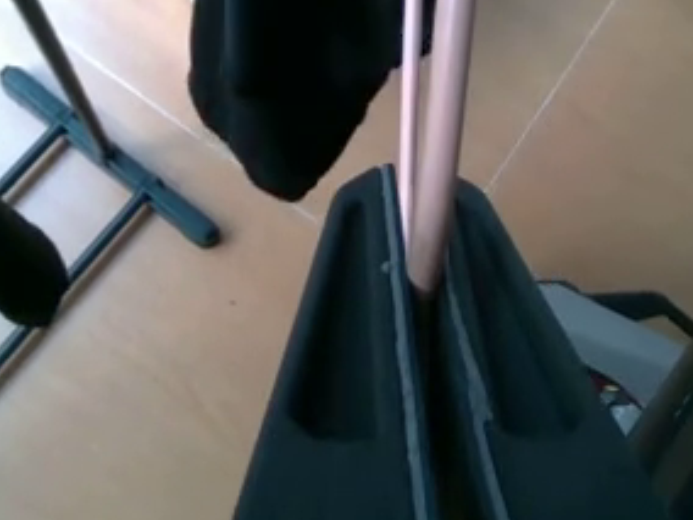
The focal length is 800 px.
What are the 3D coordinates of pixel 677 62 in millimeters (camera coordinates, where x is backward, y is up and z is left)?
(-1319, 335, -559)

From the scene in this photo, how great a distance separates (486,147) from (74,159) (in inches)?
25.24

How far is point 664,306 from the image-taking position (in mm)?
998

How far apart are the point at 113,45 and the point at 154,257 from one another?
354 mm

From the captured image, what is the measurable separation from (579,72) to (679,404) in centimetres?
99.1

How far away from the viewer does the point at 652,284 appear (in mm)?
1234

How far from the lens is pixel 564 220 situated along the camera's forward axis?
4.086 feet

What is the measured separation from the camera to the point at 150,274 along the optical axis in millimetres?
1176

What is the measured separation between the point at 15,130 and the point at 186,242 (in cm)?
31.5

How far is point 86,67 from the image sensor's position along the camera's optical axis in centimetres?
123.2

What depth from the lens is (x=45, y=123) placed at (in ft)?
3.923

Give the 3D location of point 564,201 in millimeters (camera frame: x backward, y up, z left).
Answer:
(-1252, 94, -346)

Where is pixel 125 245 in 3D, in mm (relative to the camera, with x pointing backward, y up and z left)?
(-1182, 23, 331)

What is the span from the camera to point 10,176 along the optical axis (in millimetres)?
1166

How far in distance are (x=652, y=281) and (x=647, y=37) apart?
1.389ft

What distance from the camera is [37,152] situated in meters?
1.174

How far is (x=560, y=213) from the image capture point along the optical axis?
124.8cm

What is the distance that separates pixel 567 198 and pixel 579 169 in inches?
2.18
